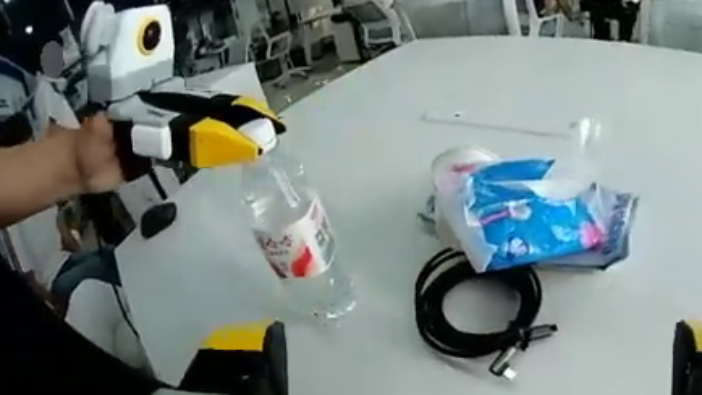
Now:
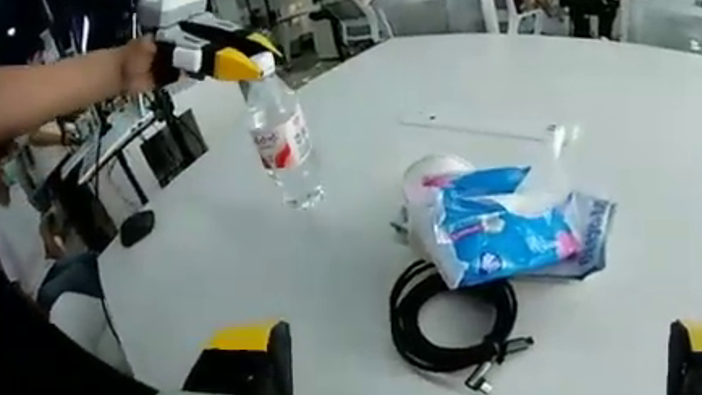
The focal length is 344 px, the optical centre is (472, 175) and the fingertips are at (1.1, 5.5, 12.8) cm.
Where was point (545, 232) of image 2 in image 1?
[570, 221]
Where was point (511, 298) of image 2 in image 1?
[536, 285]
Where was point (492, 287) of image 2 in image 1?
[518, 272]
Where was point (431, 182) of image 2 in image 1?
[460, 169]
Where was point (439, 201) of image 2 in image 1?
[468, 186]
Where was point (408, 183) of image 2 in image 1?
[437, 171]
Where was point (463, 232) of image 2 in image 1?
[491, 217]
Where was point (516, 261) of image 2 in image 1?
[542, 247]
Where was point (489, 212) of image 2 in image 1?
[516, 199]
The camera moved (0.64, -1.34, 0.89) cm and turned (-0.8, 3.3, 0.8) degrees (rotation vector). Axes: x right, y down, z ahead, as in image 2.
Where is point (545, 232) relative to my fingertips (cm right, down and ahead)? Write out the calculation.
Match in image 1: (570, 221)
Lens distortion: small
Corrected for the turn = (570, 221) rotated by (0.8, -3.3, -0.8) degrees = (549, 214)
Disparity in y = 214 - 232 = -18 px
Pixels from centre = 214 - 175 = 39 px
Depth = (focal length * move down - pixels from centre * move ahead) / disparity = (344 * (-1.34) - 39 * 0.89) / (-18) = (-460.96 - 34.71) / (-18) = -495.67 / (-18) = 27.5 cm
Right of the camera: about 6.1 cm
Down from the camera: about 4.7 cm
Offset = (right, down, depth) - fingertips = (6.1, 4.7, 27.5) - (1.1, 5.5, 12.8) = (5.0, -0.8, 14.7) cm
Would closing now pinch that exact spot? no
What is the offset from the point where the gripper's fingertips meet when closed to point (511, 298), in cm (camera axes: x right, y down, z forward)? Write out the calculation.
Match in image 1: (536, 285)
Lens distortion: small
Corrected for the turn = (536, 285) rotated by (0.8, -3.3, -0.8) degrees = (517, 278)
Disparity in y = 278 - 298 = -20 px
Pixels from centre = 278 - 175 = 103 px
Depth = (focal length * move down - pixels from centre * move ahead) / disparity = (344 * (-1.34) - 103 * 0.89) / (-20) = (-460.96 - 91.67) / (-20) = -552.63 / (-20) = 27.6 cm
Right of the camera: about 3.4 cm
Down from the camera: about 10.4 cm
Offset = (right, down, depth) - fingertips = (3.4, 10.4, 27.6) - (1.1, 5.5, 12.8) = (2.3, 4.9, 14.8) cm
Would closing now pinch that exact spot? no
